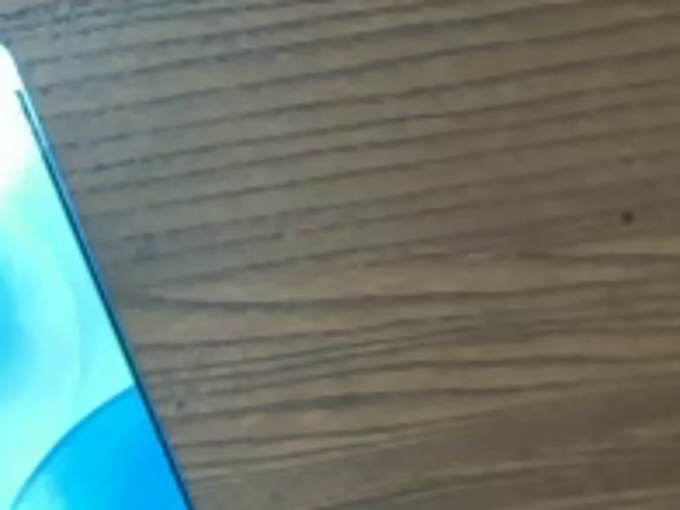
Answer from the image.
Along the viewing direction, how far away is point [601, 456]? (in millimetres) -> 395
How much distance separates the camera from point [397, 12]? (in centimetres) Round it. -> 35
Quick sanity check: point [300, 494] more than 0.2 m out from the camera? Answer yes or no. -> yes
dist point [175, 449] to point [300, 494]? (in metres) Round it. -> 0.04
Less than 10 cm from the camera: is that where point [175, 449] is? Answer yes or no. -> no
